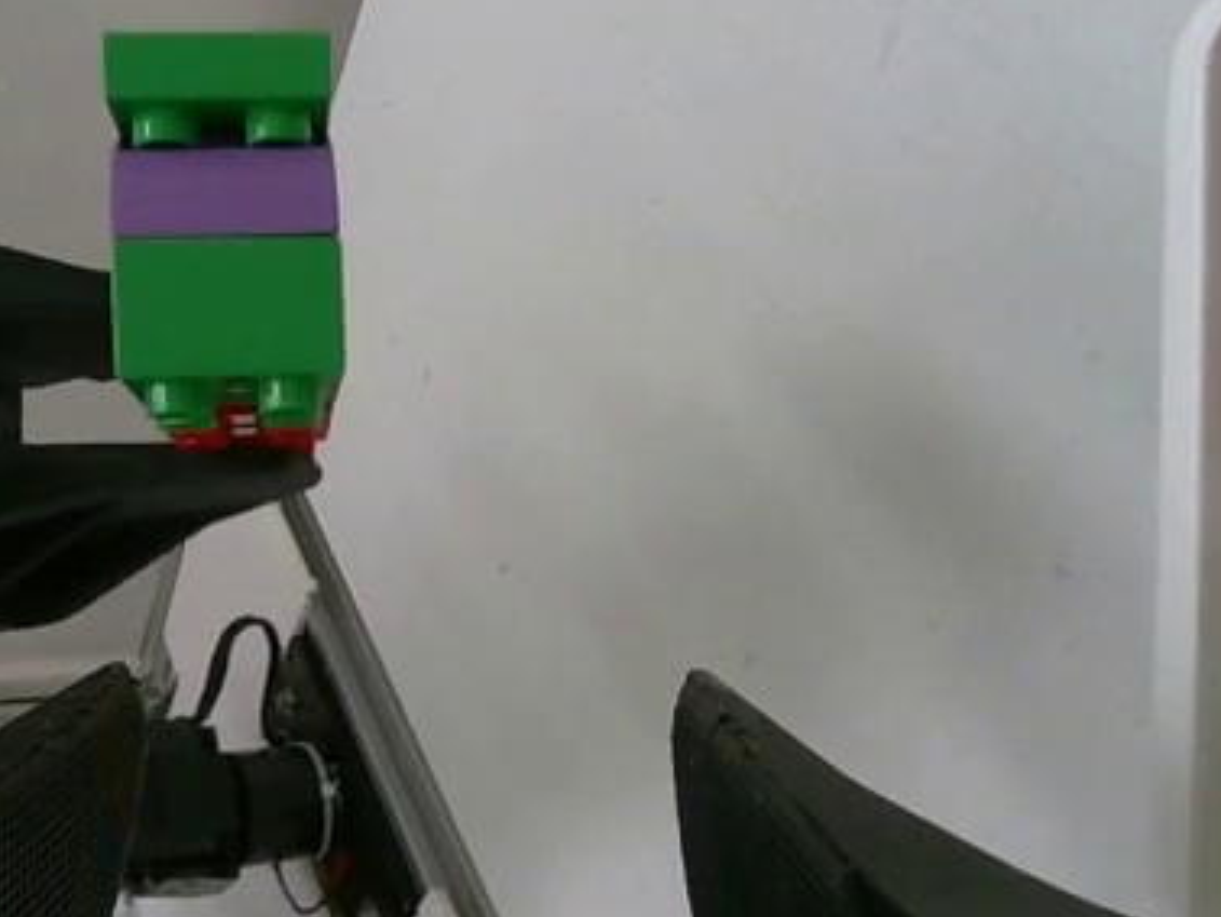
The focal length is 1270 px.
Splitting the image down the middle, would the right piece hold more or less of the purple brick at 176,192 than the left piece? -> Less
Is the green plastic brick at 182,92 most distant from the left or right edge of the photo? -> Right
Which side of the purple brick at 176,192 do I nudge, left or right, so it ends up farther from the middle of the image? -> Right
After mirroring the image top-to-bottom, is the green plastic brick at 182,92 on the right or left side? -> Left
